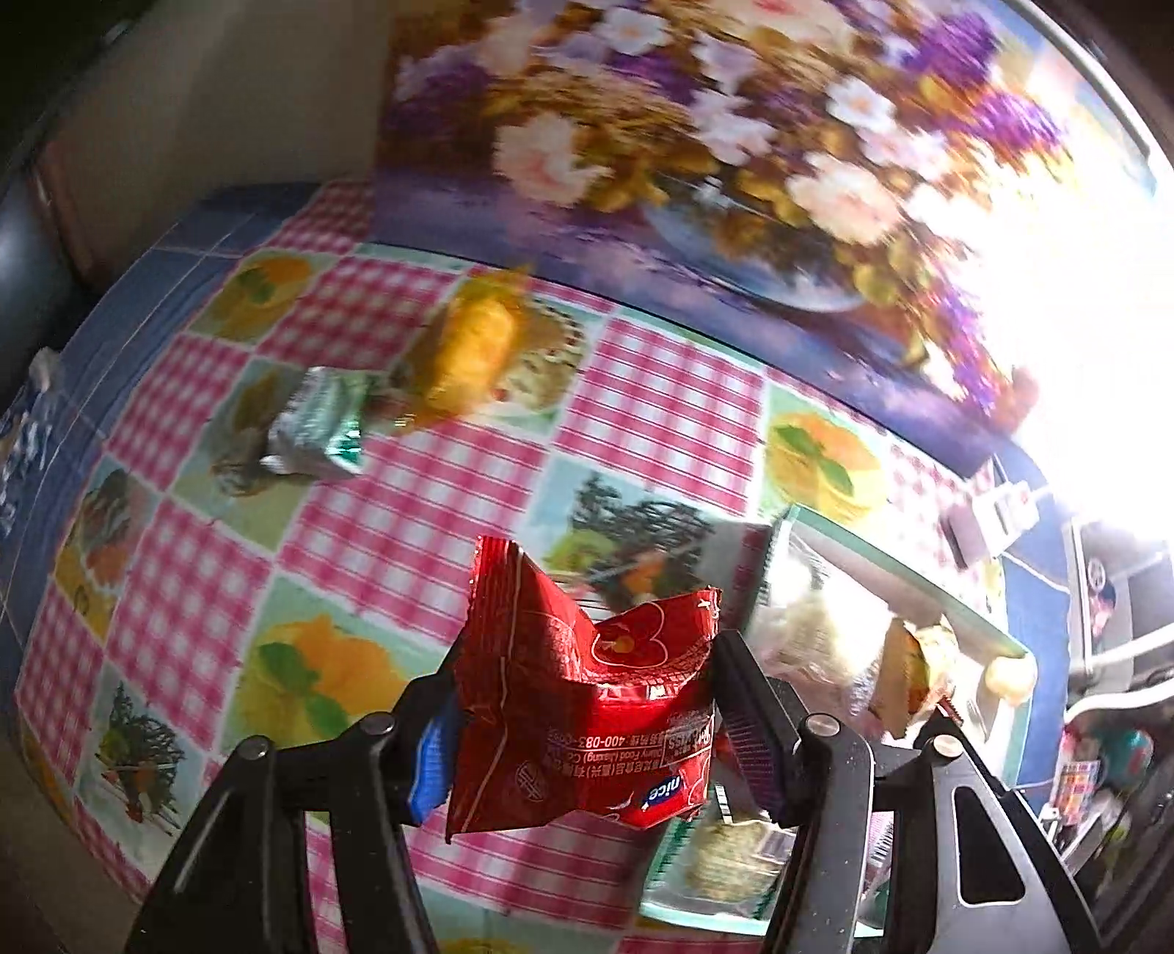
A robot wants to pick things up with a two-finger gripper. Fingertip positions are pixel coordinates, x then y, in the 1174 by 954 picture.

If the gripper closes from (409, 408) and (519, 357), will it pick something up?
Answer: No

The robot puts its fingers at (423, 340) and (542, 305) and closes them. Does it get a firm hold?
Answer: Yes

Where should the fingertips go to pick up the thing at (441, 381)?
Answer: [[428, 345], [529, 362]]

